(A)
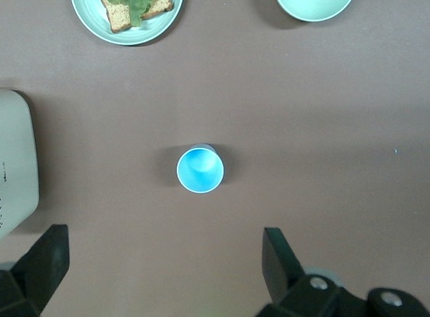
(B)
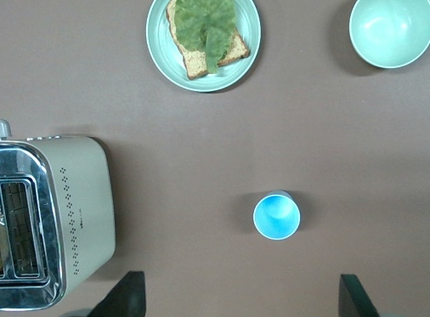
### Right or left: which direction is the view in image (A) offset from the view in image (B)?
Right.

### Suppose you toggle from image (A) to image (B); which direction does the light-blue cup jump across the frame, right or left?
Right.

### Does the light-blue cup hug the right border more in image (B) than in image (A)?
Yes.

